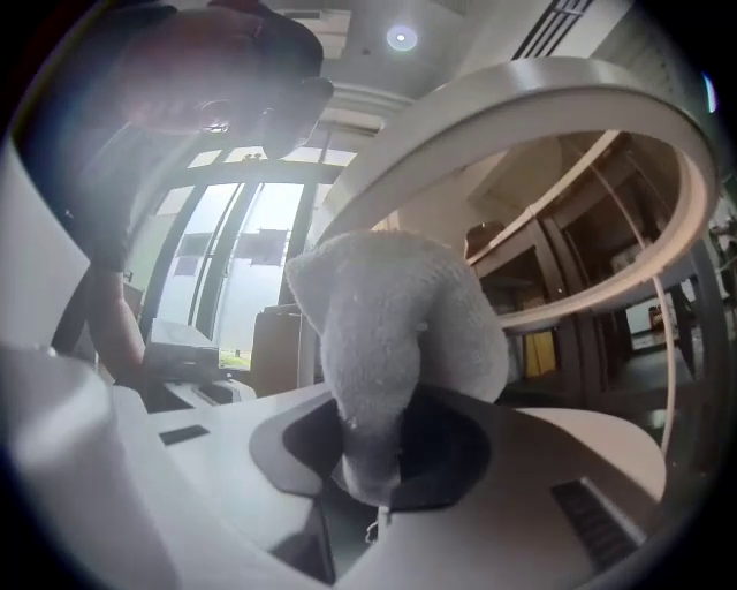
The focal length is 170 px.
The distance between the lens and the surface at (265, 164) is 185 cm.
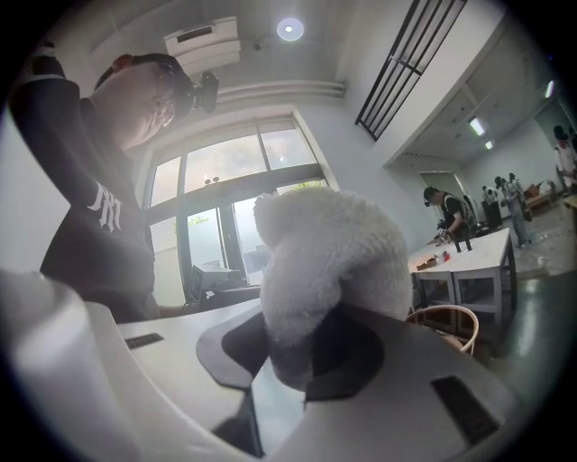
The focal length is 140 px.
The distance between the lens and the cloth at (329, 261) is 7 cm.
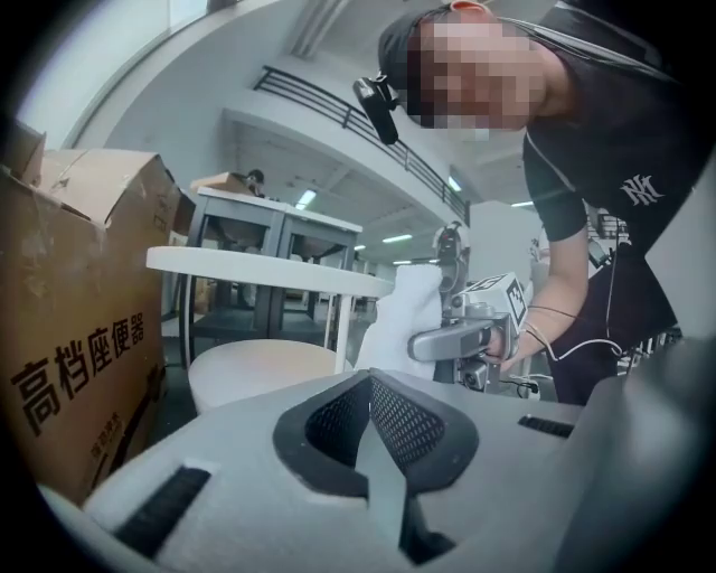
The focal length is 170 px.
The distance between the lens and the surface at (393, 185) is 279 cm.
